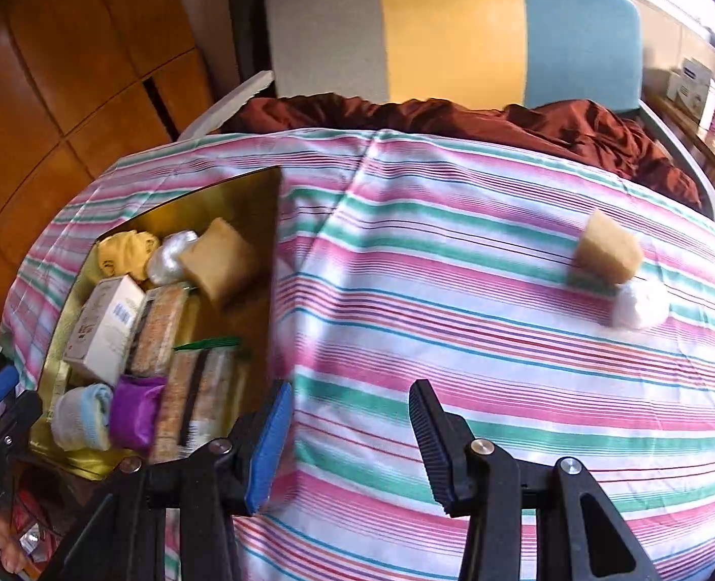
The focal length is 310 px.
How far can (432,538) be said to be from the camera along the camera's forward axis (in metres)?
0.14

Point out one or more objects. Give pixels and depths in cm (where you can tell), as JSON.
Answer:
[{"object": "gold tray", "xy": [260, 192], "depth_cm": 29.2}, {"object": "white ball", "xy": [642, 304]}, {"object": "striped cloth", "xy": [458, 329], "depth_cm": 21.3}]

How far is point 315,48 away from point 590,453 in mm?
1051

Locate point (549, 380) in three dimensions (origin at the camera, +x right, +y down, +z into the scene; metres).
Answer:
(0.135, 0.061, 0.182)

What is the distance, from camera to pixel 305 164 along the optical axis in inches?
14.23

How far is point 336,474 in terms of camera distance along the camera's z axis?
0.544 feet

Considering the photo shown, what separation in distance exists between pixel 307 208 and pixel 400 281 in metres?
0.13

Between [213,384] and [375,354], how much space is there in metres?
0.11

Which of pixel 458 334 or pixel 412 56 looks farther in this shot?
pixel 412 56

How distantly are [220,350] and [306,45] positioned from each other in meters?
0.94

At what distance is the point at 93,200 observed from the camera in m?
0.51

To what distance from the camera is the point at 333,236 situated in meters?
0.28

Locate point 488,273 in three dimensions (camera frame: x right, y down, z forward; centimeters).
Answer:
(10.6, -1.4, 23.7)

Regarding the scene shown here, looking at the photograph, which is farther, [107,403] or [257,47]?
[257,47]

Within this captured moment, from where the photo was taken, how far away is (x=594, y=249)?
204 mm

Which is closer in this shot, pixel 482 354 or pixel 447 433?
pixel 447 433

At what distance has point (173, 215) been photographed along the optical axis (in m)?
0.30

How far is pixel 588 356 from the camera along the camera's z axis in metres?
0.18
